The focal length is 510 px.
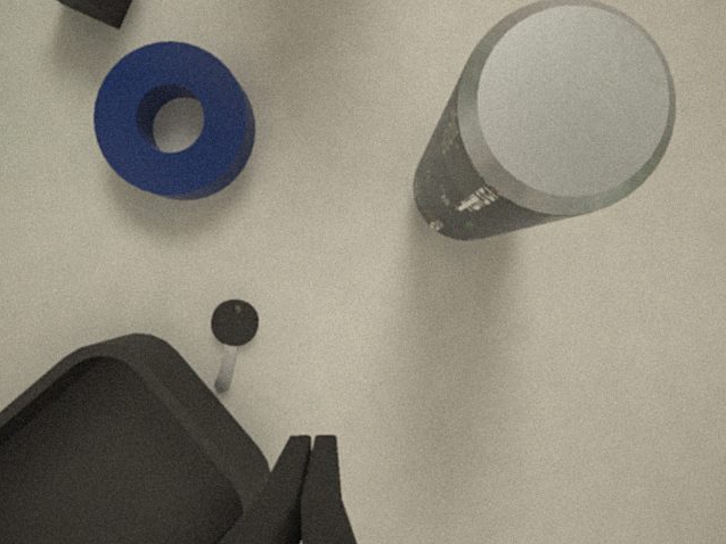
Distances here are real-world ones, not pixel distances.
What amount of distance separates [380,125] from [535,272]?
0.11m

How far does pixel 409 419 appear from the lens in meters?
0.26

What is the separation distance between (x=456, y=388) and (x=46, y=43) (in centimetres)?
27.0

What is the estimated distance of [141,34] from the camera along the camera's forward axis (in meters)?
0.26

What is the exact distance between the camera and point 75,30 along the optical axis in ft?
0.84

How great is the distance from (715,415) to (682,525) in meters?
0.06

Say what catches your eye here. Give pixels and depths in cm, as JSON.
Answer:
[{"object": "tray", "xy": [122, 453], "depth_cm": 25.4}, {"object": "key", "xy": [233, 335], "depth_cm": 25.2}, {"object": "can", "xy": [547, 122], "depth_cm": 11.9}]

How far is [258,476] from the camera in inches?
9.30

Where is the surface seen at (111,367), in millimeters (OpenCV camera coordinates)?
(-126, 48, 254)

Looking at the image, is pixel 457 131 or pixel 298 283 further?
pixel 298 283

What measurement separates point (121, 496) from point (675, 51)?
35.5 cm

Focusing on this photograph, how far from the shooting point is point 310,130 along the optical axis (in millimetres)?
254

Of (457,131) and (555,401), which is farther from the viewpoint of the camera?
(555,401)

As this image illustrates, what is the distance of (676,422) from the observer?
0.25 metres

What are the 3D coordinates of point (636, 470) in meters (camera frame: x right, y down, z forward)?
(0.137, 0.100, 0.254)

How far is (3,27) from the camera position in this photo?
0.26 m

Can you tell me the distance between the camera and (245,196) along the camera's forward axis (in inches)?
10.04
